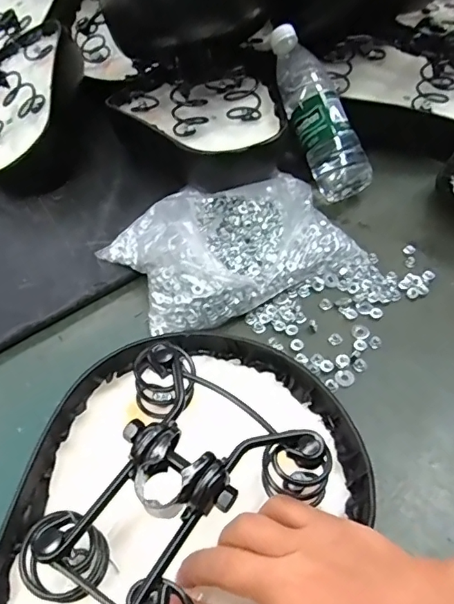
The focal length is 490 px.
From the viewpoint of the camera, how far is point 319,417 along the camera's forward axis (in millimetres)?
371

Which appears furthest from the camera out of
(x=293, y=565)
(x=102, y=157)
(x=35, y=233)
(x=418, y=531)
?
(x=102, y=157)

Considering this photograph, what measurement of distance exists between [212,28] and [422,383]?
42.7 cm

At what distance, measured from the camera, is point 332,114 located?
59.1cm

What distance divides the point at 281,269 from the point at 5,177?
377mm

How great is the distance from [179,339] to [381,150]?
1.421 ft

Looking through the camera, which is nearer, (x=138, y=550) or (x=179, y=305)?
(x=138, y=550)

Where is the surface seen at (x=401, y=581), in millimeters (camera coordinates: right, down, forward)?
(91, 147, 255)

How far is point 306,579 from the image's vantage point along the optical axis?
0.255 metres

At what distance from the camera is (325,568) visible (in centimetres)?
25.9

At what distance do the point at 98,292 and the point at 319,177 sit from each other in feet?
0.993

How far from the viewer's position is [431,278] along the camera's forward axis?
0.517 metres

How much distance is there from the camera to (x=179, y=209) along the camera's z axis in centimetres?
51.5

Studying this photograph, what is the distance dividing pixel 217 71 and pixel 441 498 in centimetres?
51.0

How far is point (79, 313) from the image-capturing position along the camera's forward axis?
518mm

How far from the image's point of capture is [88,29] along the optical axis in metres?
0.731

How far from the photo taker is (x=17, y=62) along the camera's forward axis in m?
0.695

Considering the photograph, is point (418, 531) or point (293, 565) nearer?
point (293, 565)

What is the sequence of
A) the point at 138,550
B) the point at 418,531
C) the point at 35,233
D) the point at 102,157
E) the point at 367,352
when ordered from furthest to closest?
the point at 102,157, the point at 35,233, the point at 367,352, the point at 418,531, the point at 138,550

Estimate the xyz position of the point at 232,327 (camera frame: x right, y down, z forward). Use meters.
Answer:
(0.005, 0.026, 0.496)

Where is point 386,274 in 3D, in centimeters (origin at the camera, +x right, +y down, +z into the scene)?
(17.2, -3.0, 52.8)

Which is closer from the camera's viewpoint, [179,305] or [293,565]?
[293,565]

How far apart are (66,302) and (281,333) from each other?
229 mm
